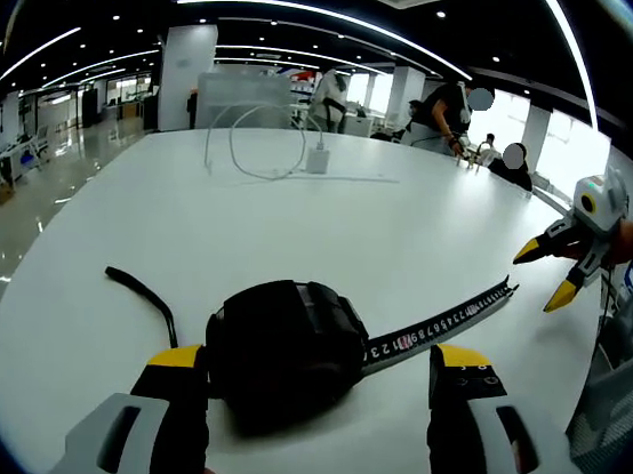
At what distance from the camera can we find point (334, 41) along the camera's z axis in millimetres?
4324

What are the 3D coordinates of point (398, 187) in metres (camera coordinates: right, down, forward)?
(0.193, -0.117, 0.545)

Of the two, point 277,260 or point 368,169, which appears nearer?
point 277,260

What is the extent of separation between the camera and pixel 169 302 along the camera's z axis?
0.605ft

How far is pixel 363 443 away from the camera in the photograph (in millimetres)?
113

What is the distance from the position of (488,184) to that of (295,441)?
123.7cm

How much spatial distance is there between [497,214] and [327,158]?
518 millimetres

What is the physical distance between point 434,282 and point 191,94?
5.72 meters

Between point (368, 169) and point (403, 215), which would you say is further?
point (368, 169)

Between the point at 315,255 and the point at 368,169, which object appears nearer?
the point at 315,255

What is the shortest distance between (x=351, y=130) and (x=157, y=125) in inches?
169.33

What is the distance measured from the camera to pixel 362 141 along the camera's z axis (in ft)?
3.46

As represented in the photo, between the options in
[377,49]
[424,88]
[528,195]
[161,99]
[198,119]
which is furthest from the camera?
[424,88]

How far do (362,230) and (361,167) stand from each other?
0.35 meters

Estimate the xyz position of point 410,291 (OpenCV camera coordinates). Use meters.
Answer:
(0.102, 0.060, 0.245)

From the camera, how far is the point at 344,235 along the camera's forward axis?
32.2 cm

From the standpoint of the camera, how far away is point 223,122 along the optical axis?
38.52 inches

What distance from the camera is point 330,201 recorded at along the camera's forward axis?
41.1 cm

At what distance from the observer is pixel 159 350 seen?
0.14 m

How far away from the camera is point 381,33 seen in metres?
3.38

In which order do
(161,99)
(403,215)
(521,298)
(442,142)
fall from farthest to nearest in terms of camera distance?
1. (161,99)
2. (442,142)
3. (403,215)
4. (521,298)

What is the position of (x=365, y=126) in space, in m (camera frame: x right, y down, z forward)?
(0.773, -1.803, 3.584)

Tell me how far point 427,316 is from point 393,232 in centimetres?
16.3
